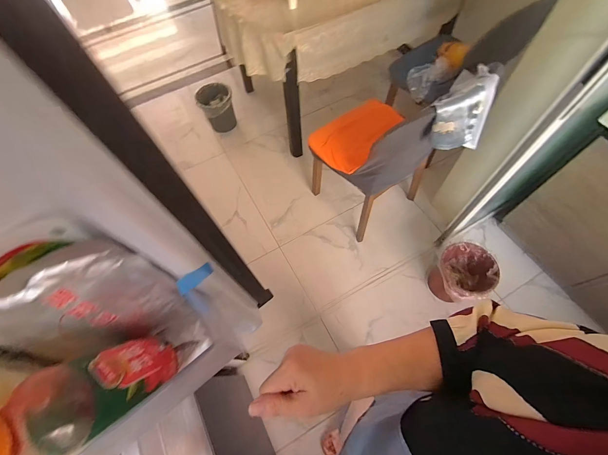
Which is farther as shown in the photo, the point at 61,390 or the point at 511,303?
the point at 511,303

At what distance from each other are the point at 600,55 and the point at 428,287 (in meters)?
1.044

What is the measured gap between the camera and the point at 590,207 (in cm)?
107.2

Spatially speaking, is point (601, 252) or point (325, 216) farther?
point (325, 216)

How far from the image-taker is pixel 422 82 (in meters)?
1.398

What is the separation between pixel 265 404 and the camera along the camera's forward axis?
0.282 metres

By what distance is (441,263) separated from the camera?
1255mm

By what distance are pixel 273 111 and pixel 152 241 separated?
87.31 inches

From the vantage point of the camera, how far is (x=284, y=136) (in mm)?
1926

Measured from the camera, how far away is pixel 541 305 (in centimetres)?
131.6

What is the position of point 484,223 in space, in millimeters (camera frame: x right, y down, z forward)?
(1023, -25, 1603)

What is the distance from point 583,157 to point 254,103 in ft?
6.669

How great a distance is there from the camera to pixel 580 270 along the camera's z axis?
123.8 centimetres

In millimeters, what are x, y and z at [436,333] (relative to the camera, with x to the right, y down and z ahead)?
(151, 121, 323)

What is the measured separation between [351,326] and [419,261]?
19.34 inches

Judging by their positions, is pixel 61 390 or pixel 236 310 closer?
pixel 61 390

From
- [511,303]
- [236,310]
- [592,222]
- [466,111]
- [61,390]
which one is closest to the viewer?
[61,390]

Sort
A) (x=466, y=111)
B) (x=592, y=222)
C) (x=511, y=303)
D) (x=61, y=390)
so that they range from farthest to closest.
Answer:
(x=511, y=303) > (x=592, y=222) > (x=466, y=111) > (x=61, y=390)

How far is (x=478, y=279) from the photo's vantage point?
1250mm

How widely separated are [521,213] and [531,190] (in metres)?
0.141

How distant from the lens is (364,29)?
128.3 cm

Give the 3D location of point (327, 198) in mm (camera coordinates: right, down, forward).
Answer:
(142, -173, 1704)

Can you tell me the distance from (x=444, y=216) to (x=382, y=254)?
1.362 ft
